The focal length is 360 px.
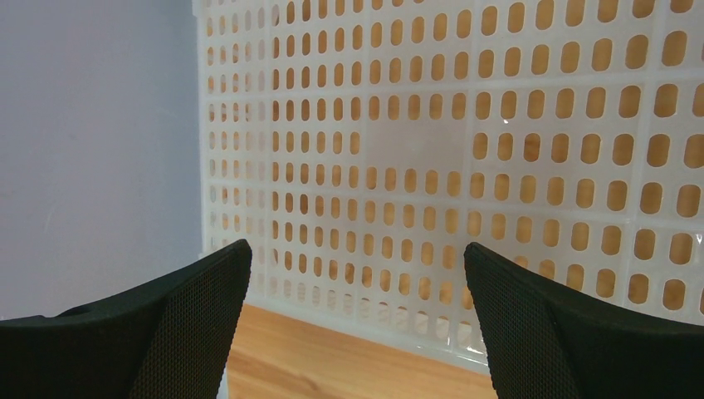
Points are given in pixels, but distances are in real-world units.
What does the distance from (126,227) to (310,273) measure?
0.19 m

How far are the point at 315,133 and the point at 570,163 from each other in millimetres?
179

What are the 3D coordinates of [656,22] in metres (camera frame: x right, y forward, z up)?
(0.154, 0.183, 0.093)

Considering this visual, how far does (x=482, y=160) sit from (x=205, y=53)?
27.9cm

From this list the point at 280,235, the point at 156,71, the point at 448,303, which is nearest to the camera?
the point at 448,303

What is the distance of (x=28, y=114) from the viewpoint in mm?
276

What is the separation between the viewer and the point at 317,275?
0.997 ft

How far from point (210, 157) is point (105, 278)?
148 millimetres

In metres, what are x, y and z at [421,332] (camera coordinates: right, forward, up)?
(0.047, 0.265, -0.096)

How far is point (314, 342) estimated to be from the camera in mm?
320

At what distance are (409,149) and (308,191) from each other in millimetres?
93

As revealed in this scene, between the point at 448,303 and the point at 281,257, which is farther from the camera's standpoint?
the point at 281,257

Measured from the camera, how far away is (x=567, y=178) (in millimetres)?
210

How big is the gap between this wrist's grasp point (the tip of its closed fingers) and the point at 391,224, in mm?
117

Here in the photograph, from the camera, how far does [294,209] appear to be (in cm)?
30.5

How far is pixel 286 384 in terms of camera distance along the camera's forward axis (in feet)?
1.12

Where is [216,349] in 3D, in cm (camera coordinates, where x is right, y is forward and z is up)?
(-4.6, 11.5, -4.7)

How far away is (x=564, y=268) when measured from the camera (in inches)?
8.51

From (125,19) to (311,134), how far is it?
0.719 feet

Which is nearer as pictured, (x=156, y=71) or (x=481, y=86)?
(x=481, y=86)

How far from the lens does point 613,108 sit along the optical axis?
0.641 feet

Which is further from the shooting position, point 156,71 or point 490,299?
point 156,71

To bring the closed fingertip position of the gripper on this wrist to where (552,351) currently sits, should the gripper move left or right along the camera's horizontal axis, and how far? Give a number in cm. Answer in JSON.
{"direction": "right", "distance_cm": 4.6}

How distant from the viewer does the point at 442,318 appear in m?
0.26

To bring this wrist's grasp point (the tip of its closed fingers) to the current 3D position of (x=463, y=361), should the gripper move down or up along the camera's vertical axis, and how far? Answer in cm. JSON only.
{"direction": "down", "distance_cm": 9.4}

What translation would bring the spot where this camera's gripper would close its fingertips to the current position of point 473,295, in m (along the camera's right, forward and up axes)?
(0.046, -0.009, -0.018)

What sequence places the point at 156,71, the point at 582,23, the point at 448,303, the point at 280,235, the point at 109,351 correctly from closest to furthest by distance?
1. the point at 109,351
2. the point at 582,23
3. the point at 448,303
4. the point at 280,235
5. the point at 156,71
